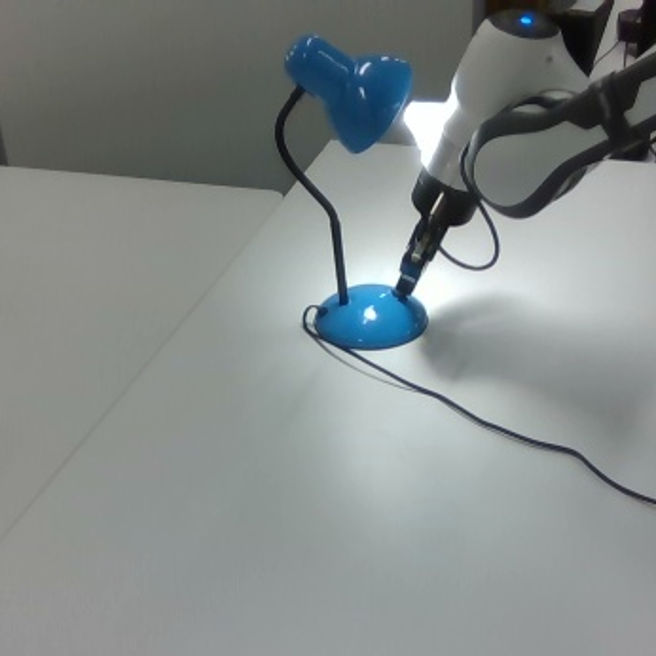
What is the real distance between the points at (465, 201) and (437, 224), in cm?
4.1
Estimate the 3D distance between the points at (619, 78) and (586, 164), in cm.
8.0
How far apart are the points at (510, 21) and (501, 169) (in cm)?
16.5
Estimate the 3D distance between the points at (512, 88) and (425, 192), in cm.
16.1
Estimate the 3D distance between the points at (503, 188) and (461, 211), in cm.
17.9
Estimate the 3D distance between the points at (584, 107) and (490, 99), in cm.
14.9
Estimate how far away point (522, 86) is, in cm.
114.7
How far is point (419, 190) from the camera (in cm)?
128.1
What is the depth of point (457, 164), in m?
1.22
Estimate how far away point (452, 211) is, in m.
1.27
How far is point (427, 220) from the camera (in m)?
1.29
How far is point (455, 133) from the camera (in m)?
1.20
